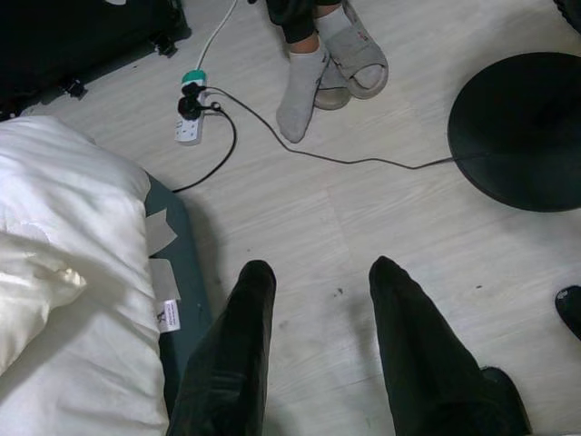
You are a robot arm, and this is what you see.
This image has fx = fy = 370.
What's the depth of the spot at pixel (279, 122) in this frame?
Options: 542 millimetres | 821 millimetres | 358 millimetres
821 millimetres
Between the spot at pixel (332, 379) and the spot at pixel (197, 222), which is nearer the lens?
Options: the spot at pixel (197, 222) | the spot at pixel (332, 379)
the spot at pixel (332, 379)
Please give distance of the spot at pixel (338, 382) from the spot at pixel (61, 200).
Options: 307 millimetres | 528 millimetres | 909 millimetres | 1565 millimetres
528 millimetres
How far off is the spot at pixel (337, 280) from whoever took this picture?
Options: 1157 millimetres | 711 millimetres
711 millimetres
How far into the scene is the spot at pixel (338, 382), counting from the camera?
Options: 1268 millimetres | 660 millimetres
660 millimetres
The spot at pixel (265, 89) and the spot at pixel (61, 200): which of them is farther from the lens?
Options: the spot at pixel (61, 200) | the spot at pixel (265, 89)
the spot at pixel (265, 89)
